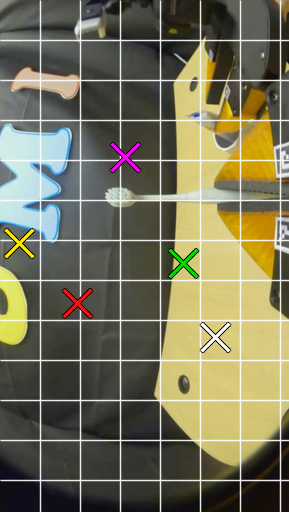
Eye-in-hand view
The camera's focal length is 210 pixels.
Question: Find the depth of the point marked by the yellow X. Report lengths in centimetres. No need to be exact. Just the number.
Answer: 60

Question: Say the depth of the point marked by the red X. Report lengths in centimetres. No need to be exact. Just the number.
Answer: 68

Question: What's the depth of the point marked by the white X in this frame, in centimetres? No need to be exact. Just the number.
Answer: 43

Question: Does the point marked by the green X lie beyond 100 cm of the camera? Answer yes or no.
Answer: no

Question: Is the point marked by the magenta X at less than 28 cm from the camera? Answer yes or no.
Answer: no

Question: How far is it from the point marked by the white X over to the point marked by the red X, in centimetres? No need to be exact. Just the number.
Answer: 50

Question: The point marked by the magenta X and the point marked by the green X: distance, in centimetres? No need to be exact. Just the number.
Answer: 45

